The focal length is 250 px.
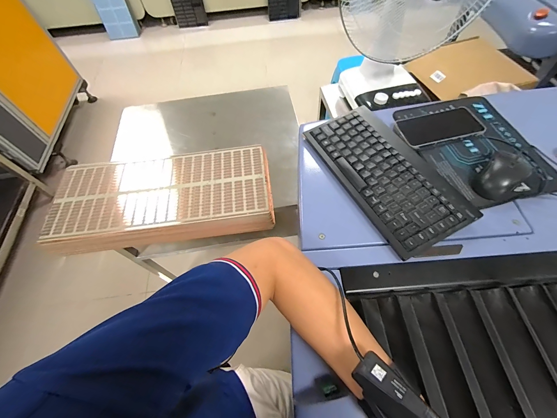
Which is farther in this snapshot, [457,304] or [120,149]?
[120,149]

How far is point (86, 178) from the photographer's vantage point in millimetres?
761

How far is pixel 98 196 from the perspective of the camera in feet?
2.332

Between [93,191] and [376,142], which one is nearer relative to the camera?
[376,142]

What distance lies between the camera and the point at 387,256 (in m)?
0.372

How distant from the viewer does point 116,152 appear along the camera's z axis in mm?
988

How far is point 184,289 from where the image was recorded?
0.222m

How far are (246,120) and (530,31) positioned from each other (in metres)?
1.255

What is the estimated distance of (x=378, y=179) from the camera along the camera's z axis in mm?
421

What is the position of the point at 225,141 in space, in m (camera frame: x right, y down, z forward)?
(-0.200, -0.254, 0.935)

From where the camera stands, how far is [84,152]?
2.021 meters

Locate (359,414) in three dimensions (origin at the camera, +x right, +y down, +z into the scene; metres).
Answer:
(0.091, 0.232, 0.279)

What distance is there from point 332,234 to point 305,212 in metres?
0.058

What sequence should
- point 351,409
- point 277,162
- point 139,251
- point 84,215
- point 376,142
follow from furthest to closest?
point 139,251 > point 277,162 > point 84,215 > point 376,142 > point 351,409

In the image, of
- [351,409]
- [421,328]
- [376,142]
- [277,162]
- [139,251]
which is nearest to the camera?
[351,409]

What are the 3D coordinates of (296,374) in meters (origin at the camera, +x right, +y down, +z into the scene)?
(0.025, 0.228, 0.341)

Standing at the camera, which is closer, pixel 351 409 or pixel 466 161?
pixel 351 409

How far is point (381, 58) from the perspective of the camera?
0.905 m

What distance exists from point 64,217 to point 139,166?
242 mm

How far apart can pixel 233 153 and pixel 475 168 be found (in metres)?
0.606

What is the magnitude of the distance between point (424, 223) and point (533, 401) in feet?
0.772

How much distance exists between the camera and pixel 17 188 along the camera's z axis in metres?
1.377

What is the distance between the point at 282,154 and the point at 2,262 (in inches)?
59.29
